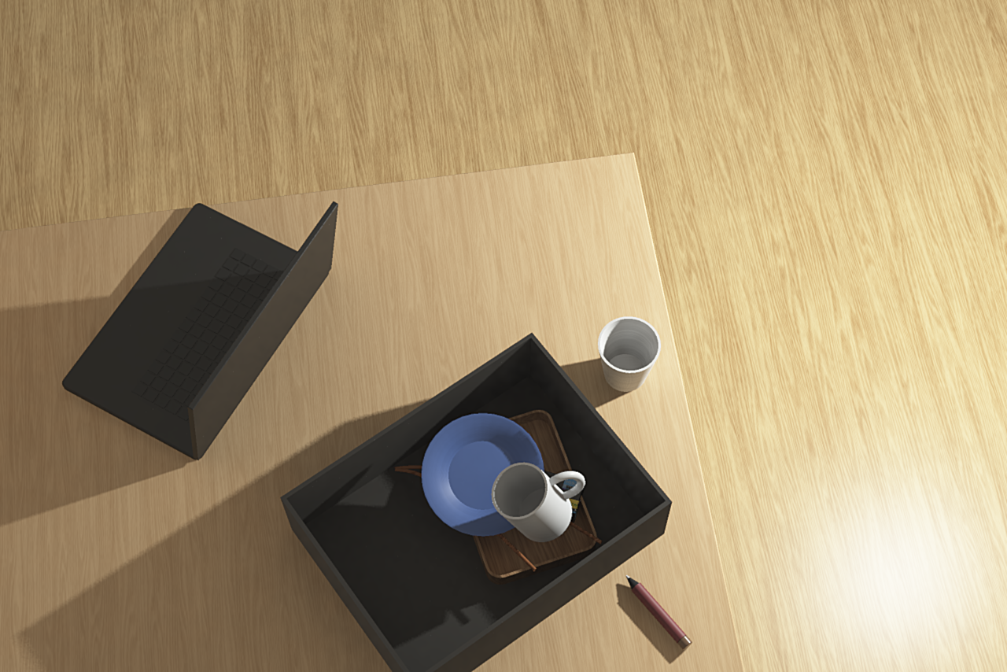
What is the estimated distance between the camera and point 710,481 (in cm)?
286.0

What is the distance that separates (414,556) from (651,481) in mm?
334

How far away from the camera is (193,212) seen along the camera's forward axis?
2.353m

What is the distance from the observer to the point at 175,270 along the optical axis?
231.0 centimetres

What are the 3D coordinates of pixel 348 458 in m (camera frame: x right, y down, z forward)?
(-0.201, 0.158, 2.062)

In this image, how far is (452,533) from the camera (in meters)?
2.136

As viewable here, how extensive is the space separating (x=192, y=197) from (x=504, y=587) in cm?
134.3

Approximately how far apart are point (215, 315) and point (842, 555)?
1.205 metres

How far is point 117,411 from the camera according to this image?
86.99 inches

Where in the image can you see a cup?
(628, 352)

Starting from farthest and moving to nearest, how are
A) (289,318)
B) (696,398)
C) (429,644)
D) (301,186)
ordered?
(301,186) → (696,398) → (289,318) → (429,644)

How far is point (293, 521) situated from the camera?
2057 mm

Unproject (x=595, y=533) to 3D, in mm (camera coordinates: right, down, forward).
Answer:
(121, 261, 2105)

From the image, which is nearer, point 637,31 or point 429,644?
point 429,644

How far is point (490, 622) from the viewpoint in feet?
6.828

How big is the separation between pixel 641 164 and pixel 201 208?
3.583 feet

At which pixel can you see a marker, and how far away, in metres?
(659, 614), 2.072 metres

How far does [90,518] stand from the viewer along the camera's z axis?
84.75 inches
